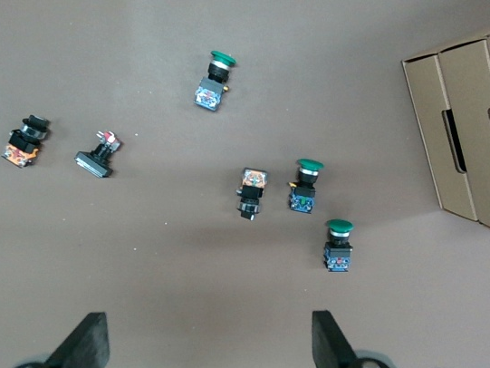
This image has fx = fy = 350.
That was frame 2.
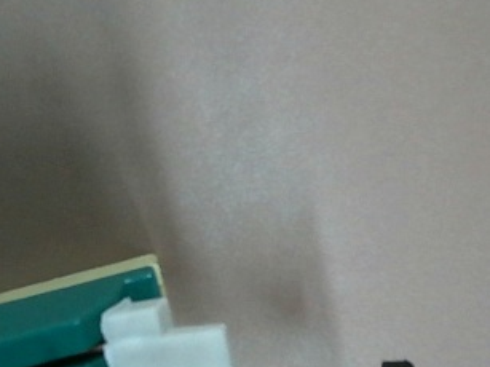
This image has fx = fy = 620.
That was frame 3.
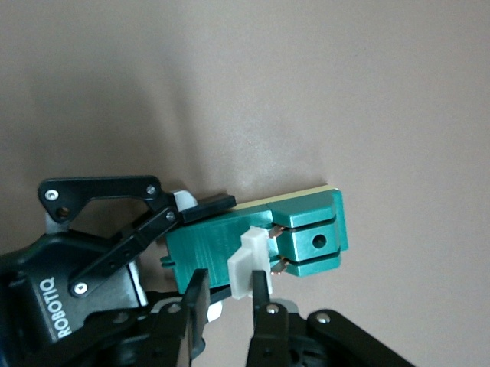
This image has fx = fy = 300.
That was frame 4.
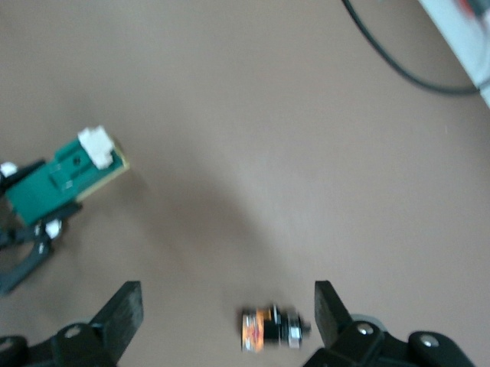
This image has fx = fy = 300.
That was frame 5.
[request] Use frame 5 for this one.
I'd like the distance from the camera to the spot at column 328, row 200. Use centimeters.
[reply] 35.0 cm.
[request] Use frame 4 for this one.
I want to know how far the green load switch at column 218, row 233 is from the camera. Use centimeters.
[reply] 18.5 cm.
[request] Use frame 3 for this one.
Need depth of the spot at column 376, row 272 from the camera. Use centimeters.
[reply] 20.5 cm.
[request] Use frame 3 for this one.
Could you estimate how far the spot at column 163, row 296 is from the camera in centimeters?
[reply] 18.4 cm.
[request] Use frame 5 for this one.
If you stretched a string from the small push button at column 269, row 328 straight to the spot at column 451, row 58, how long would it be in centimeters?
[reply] 38.3 cm.
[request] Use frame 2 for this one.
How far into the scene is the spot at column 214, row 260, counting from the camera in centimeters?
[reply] 56.9 cm.
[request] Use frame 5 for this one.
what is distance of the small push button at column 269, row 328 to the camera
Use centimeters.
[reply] 31.7 cm.
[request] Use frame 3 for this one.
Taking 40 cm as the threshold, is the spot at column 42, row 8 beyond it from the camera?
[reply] No.
